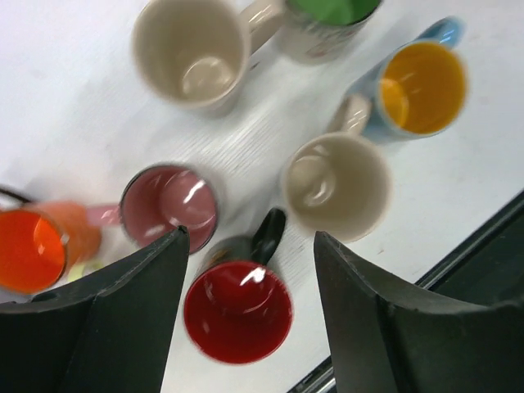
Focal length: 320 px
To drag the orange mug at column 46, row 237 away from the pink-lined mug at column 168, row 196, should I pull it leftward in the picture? yes
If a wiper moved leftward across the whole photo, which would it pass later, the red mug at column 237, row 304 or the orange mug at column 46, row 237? the orange mug
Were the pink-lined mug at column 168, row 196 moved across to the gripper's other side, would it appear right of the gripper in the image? yes
